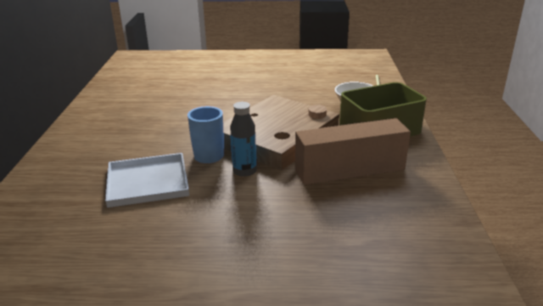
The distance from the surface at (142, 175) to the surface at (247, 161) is 20.6 centimetres.
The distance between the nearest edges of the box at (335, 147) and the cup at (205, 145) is 15.1 centimetres.
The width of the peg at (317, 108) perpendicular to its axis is 4.0 centimetres.
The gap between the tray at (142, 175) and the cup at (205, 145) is 2.1 centimetres.
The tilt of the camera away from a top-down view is 60 deg.
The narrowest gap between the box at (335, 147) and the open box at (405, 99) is 5.0 centimetres.
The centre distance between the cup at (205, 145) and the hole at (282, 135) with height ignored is 15.3 centimetres.
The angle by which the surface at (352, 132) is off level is 0 deg.
